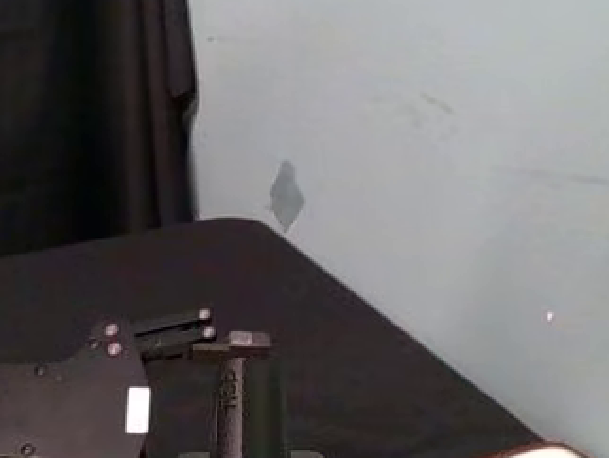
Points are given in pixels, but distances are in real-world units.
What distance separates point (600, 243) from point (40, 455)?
1.061 ft

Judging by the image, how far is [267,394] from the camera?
171 mm

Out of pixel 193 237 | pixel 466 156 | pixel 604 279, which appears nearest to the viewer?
pixel 604 279

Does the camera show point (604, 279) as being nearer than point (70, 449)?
No

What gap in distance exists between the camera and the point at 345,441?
480 mm

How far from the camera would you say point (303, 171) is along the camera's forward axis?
2.396ft

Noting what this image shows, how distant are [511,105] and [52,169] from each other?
2.089 feet

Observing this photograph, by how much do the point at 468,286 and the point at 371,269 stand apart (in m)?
0.12

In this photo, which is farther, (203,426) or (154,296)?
(154,296)

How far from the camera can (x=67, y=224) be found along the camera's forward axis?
96.6 cm

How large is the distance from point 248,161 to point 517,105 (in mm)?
409

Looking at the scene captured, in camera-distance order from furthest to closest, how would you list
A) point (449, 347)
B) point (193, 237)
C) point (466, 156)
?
1. point (193, 237)
2. point (449, 347)
3. point (466, 156)

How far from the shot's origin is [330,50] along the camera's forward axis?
0.65 metres

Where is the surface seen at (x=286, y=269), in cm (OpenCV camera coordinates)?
(-1.8, 3.8, 70.4)

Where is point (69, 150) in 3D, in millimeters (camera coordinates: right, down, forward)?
(-305, -102, 938)

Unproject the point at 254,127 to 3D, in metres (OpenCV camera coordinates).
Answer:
(-0.056, -0.110, 0.809)

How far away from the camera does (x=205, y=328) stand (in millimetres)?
337

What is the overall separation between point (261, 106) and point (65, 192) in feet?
1.06

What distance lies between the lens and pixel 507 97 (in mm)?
483

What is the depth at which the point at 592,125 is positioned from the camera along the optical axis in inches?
17.02

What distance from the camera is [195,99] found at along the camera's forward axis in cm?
94.7

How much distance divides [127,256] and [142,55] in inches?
11.85

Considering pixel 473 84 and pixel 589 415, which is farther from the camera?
pixel 473 84
